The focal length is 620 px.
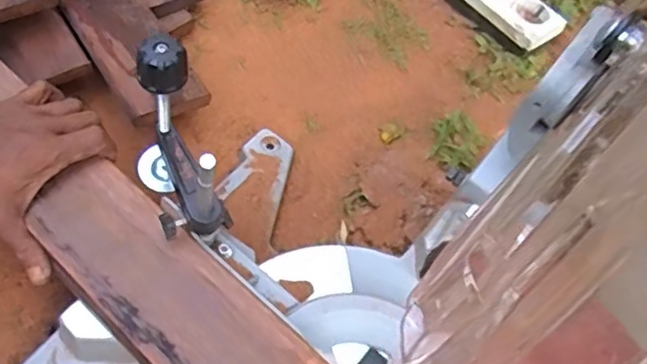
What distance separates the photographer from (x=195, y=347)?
44.4 centimetres

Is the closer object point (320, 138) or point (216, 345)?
point (216, 345)

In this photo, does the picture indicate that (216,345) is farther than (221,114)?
No

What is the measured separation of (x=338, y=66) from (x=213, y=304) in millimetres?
379

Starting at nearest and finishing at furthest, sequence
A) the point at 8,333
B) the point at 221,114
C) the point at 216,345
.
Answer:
the point at 216,345, the point at 8,333, the point at 221,114

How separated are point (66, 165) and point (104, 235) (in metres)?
0.065

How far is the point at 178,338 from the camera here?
44.3 centimetres

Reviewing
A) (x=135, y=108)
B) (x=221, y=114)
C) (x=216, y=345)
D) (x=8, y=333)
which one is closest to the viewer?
(x=216, y=345)

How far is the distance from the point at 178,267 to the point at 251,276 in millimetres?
63

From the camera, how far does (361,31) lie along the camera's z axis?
77.2cm

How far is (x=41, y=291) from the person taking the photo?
0.535 m

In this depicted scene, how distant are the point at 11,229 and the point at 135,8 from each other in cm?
31.0

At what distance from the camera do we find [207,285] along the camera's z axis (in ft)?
1.532

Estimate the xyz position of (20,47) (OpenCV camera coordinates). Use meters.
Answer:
(-0.316, -0.140, 0.588)

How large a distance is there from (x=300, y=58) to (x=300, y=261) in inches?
11.63

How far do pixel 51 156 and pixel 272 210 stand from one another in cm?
23.3

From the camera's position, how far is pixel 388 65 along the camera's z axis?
757 millimetres

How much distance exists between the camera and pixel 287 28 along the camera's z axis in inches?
29.79

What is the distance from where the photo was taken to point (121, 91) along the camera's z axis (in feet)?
1.924

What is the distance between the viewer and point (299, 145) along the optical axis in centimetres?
67.8

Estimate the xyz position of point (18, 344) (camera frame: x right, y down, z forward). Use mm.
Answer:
(-265, 144, 513)

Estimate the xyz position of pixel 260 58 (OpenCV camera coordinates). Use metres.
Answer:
(-0.075, -0.147, 0.728)

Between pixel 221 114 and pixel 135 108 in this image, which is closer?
pixel 135 108
